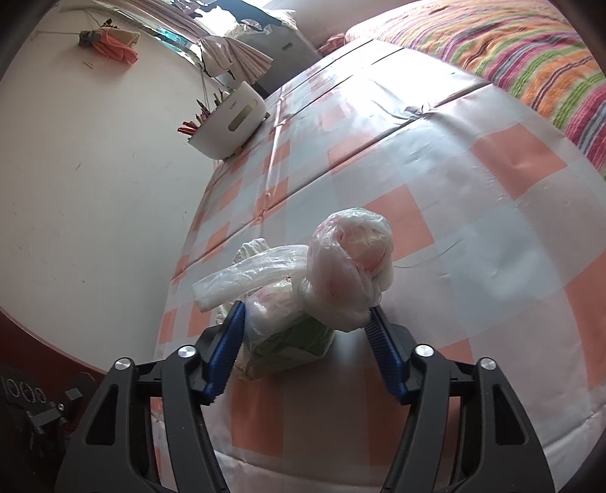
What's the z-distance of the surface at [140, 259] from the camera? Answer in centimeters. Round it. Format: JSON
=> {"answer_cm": 53}
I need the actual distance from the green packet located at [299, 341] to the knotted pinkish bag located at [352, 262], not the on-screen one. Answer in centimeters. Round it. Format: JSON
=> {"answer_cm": 5}
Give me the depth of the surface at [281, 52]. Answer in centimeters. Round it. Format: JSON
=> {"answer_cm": 134}
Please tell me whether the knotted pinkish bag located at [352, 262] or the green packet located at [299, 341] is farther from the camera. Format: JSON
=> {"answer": "green packet"}
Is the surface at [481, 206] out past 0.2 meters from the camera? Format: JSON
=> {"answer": false}
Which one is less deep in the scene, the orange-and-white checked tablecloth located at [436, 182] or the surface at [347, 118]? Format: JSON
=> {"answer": "orange-and-white checked tablecloth located at [436, 182]"}
